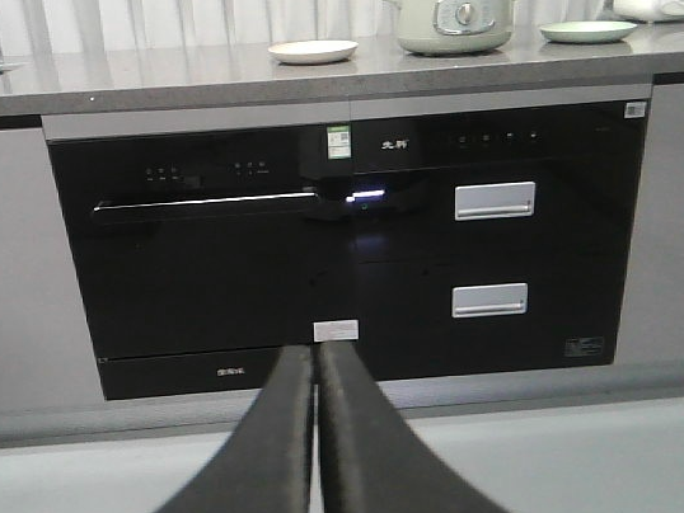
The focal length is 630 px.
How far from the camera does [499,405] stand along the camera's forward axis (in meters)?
1.556

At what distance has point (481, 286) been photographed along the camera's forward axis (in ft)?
4.612

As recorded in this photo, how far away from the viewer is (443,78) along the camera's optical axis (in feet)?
3.888

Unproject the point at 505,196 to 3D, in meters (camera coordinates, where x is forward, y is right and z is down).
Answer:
(1.316, 0.336, -0.125)

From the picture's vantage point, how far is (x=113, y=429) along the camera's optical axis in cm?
149.2

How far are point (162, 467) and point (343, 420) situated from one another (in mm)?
1445

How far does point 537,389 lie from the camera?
60.96 inches

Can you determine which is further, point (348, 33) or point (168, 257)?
point (348, 33)

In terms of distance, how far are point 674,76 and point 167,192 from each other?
39.62 inches

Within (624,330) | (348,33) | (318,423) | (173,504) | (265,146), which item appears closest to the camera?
(173,504)

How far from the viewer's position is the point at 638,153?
4.257 ft

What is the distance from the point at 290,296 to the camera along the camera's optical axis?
137.0 cm

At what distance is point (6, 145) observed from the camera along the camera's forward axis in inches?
45.84

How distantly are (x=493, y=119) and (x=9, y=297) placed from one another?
1.055 meters

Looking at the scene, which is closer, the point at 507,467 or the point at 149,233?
the point at 149,233

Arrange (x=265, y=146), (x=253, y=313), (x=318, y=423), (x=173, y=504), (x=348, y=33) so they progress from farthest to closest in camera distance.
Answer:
(x=348, y=33), (x=253, y=313), (x=265, y=146), (x=318, y=423), (x=173, y=504)

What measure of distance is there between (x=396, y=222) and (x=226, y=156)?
1.227 ft

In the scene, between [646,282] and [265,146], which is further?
[646,282]

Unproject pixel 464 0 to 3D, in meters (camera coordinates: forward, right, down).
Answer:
(1.221, 0.237, -0.497)

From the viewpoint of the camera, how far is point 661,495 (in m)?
1.300

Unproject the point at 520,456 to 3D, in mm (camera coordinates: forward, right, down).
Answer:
(1414, 384, 432)

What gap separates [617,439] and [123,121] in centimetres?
124.4

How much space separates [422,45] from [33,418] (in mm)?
1204
